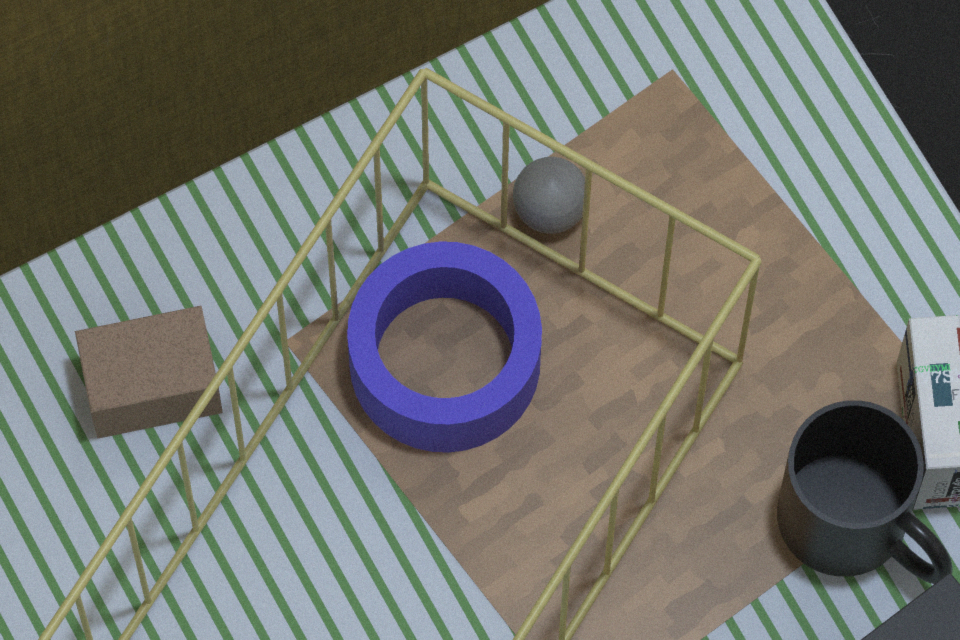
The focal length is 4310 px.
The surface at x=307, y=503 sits 2.36 m from the camera.
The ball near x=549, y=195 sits 2.38 m from the camera.
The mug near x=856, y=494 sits 2.36 m from the camera.
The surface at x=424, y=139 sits 2.36 m from the camera.
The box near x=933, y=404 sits 2.30 m from the camera.
